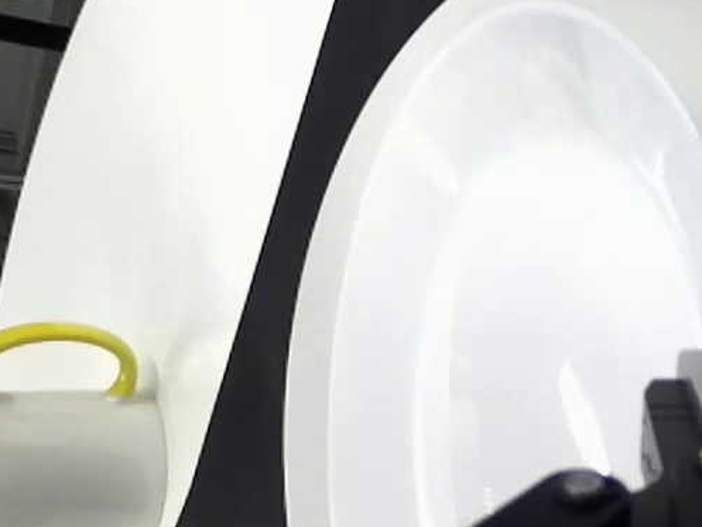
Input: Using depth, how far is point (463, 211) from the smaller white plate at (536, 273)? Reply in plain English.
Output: ~3 cm
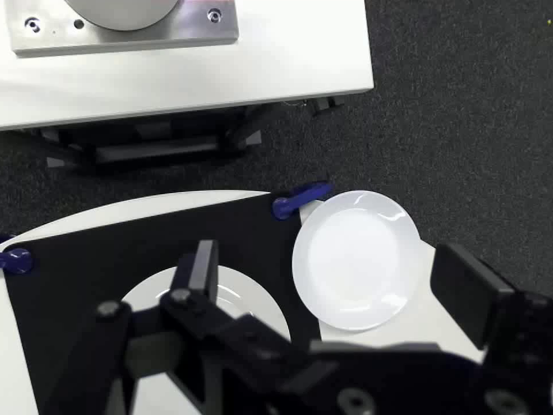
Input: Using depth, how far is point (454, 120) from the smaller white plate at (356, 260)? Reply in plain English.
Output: ~111 cm
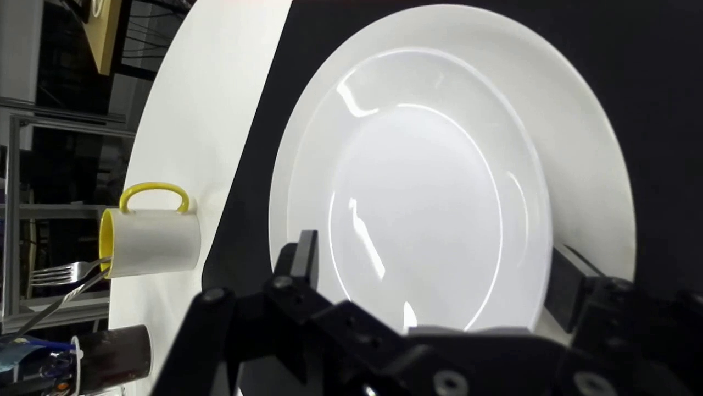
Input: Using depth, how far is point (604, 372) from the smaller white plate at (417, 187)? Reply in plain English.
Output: ~14 cm
